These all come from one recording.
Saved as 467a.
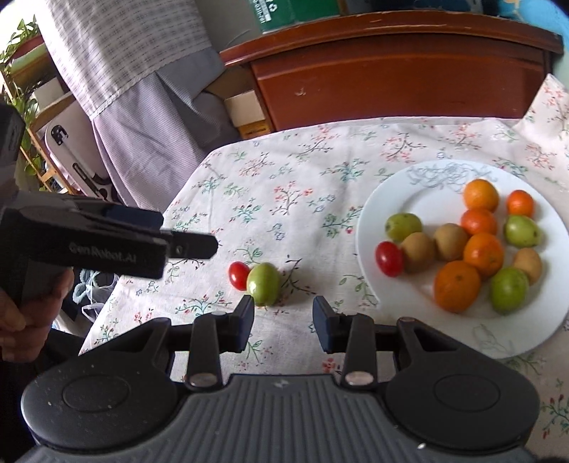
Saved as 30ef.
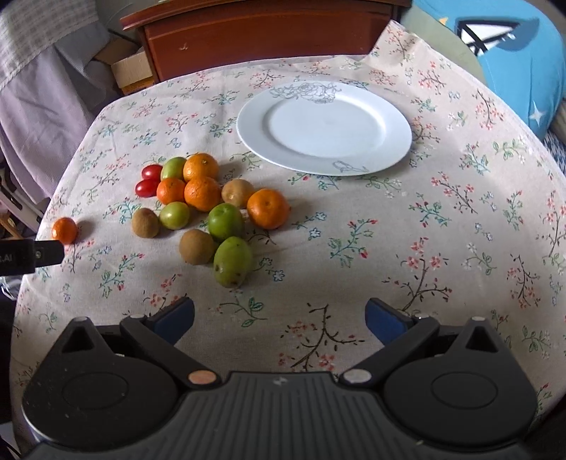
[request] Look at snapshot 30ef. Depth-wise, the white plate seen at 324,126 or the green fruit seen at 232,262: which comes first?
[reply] The green fruit is nearer the lens.
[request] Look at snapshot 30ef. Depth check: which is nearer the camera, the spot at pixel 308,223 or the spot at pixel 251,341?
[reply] It looks like the spot at pixel 251,341 is nearer.
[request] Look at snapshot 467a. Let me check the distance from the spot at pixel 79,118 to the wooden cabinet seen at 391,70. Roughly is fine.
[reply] Approximately 79 centimeters.
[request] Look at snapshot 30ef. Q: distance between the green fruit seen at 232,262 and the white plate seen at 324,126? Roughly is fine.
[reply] Close to 20 centimeters.
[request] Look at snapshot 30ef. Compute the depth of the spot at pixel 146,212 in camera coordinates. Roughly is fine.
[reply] Depth: 21 centimeters.
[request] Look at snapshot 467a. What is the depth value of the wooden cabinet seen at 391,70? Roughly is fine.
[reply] Approximately 27 centimeters.
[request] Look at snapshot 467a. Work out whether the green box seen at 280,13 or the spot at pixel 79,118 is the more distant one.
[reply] The spot at pixel 79,118 is further away.
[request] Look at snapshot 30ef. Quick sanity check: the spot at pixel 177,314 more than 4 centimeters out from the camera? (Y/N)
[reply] Y
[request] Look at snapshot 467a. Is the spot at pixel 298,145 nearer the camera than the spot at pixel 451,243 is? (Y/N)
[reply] N
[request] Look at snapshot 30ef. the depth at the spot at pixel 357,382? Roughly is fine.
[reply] I'd say 5 centimeters.
